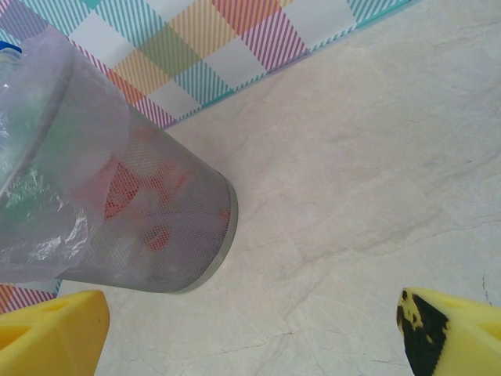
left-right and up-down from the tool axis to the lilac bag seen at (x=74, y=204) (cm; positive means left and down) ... [+15, +6]
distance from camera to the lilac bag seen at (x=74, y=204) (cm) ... 26
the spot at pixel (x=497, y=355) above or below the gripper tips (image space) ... below
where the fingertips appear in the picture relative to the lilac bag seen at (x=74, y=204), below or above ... below
